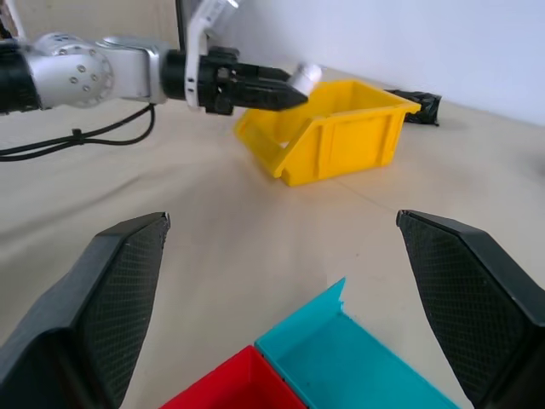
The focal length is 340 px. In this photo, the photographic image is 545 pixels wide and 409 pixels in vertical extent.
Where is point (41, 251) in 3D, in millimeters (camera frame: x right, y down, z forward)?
(-192, 41, 282)

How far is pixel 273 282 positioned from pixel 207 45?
0.22m

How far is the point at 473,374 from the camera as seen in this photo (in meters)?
0.07

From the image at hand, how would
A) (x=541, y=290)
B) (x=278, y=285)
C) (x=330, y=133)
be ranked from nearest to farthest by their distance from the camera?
1. (x=541, y=290)
2. (x=278, y=285)
3. (x=330, y=133)

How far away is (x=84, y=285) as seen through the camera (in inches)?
2.42

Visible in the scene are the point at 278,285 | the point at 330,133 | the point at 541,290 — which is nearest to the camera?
the point at 541,290

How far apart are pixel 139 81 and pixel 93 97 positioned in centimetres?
4.2

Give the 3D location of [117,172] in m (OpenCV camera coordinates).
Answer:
(-0.174, -0.036, 0.389)

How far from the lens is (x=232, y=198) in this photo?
0.35 metres

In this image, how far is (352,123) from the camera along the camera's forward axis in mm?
349

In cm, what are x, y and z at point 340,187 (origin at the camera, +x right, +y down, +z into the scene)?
(8.2, -1.8, 38.2)

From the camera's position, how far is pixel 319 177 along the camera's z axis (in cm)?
38.1

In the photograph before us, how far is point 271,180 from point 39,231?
23.4cm

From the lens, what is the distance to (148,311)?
0.267 ft

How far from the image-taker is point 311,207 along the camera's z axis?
0.35 m

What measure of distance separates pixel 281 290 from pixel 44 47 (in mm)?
268

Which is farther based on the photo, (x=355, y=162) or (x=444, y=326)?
(x=355, y=162)

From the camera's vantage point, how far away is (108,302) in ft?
0.21

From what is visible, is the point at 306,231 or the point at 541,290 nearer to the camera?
the point at 541,290

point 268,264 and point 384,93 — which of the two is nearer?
point 268,264

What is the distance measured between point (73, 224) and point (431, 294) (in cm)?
31.8

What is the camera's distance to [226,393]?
0.571 feet
